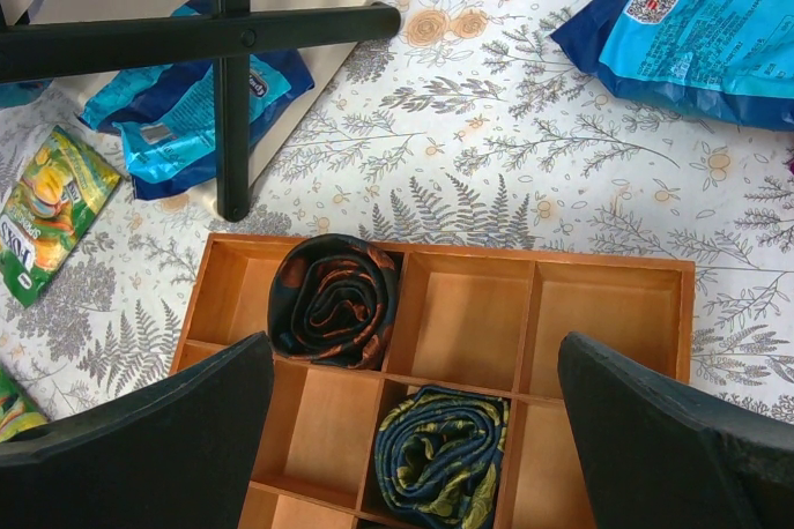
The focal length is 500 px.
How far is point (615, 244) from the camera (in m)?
0.34
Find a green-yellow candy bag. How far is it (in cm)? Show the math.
Position in the image: (64, 190)
Opposite edges: (3, 278), (90, 148)
Apparent size = √((90 − 3)² + (278 − 148)²) = 156 px
Actual size ≈ 16.5 cm
Depth = focal length × actual size ÷ apparent size = 500 × 16.5 ÷ 156 = 52.9 cm
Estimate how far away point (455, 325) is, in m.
0.35
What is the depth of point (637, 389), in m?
0.10
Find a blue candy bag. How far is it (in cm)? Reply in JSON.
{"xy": [771, 64], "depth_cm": 28.9}
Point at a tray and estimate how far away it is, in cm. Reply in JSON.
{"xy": [492, 303], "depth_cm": 35.1}
